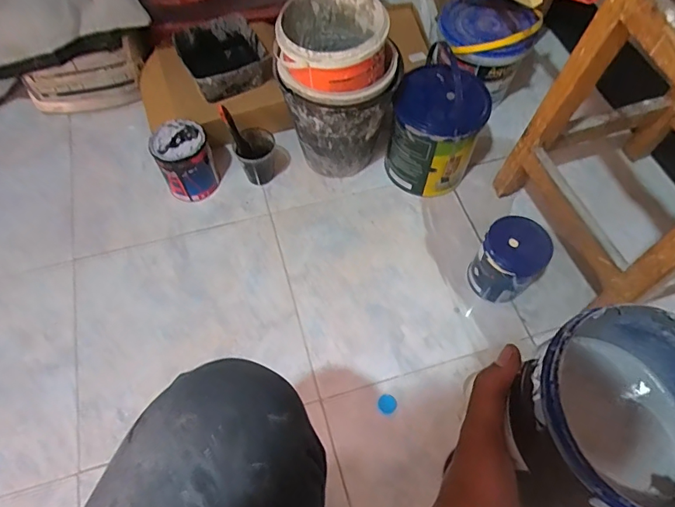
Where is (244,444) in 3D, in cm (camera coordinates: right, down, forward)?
(-6.5, 13.4, 32.8)

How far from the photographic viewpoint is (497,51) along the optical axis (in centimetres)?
93.8

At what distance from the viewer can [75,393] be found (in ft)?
2.488

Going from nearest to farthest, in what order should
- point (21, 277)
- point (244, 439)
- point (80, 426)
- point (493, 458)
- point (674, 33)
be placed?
point (493, 458)
point (244, 439)
point (674, 33)
point (80, 426)
point (21, 277)

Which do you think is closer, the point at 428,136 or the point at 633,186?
the point at 428,136

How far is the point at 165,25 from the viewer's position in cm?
92.0

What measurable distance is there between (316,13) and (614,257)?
0.634m

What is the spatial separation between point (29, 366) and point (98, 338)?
122 millimetres

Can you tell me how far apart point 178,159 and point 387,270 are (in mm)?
435

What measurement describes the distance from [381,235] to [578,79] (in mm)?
426

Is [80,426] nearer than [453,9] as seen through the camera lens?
Yes

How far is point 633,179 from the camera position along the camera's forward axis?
1.016 metres

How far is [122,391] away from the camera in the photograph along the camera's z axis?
2.447 ft

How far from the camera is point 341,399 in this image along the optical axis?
0.778m

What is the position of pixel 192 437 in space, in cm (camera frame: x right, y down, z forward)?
(-10.0, 12.7, 32.4)

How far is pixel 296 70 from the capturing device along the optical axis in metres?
0.746

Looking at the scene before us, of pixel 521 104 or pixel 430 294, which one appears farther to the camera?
pixel 521 104

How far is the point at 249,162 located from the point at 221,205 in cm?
10.6

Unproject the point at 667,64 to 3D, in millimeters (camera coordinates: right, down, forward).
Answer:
(395, -226, 560)

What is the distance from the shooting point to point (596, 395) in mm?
299

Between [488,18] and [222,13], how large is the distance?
557 millimetres

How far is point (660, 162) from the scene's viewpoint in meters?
1.030

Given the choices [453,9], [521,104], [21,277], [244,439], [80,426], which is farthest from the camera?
[521,104]
